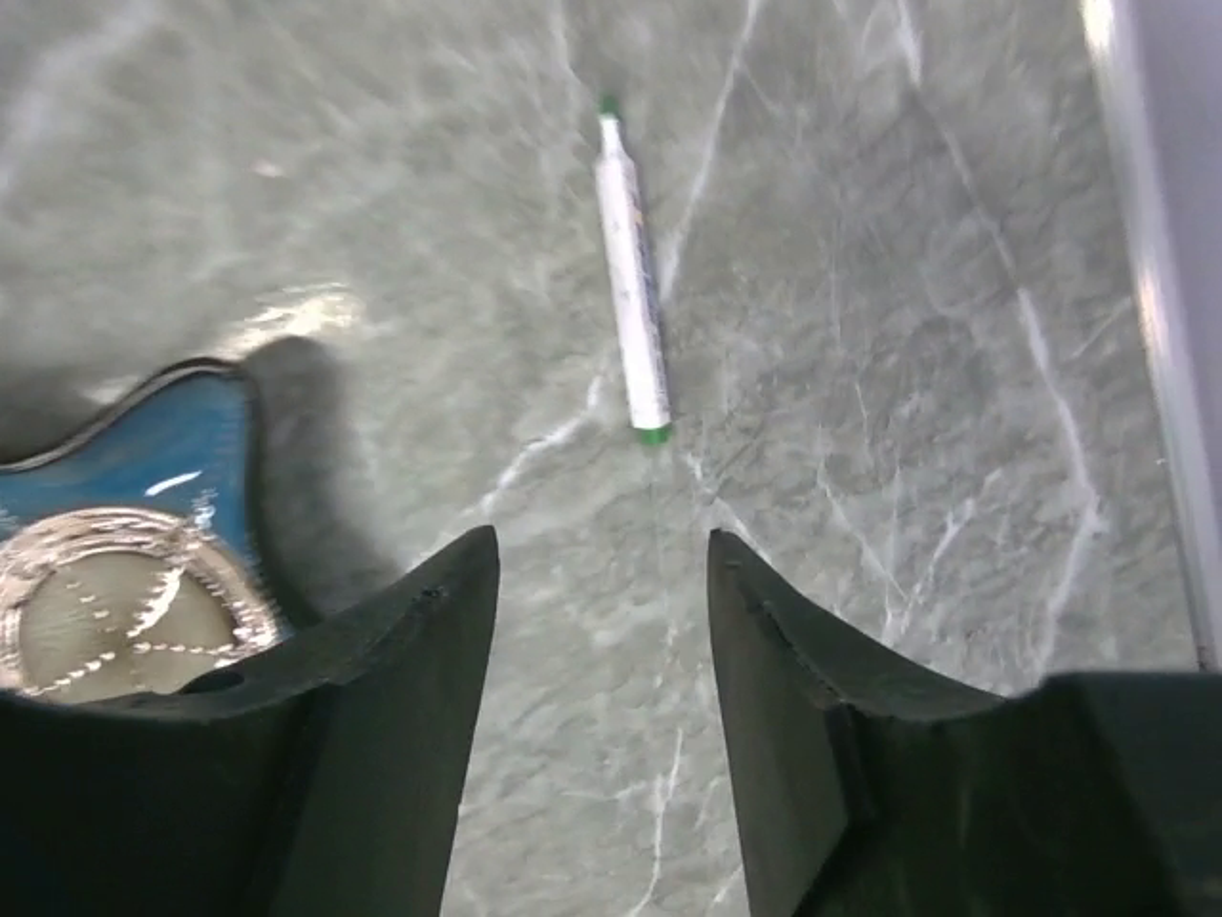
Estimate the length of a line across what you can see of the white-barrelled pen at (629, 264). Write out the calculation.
Actual span ≈ 11.2 cm
Edges: (605, 98), (656, 440)
Span in pixels = √((656 - 605)² + (440 - 98)²) = 346 px
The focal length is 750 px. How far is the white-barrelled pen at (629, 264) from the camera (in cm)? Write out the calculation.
Distance from the camera = focal length · actual span / span in pixels = 750 · 11.2 / 346 = 24.3 cm
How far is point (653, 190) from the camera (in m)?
0.25
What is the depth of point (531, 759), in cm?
29.2
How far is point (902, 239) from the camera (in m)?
0.26
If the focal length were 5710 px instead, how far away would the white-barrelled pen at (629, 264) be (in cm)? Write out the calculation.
Distance from the camera = focal length · actual span / span in pixels = 5710 · 11.2 / 346 = 184.8 cm
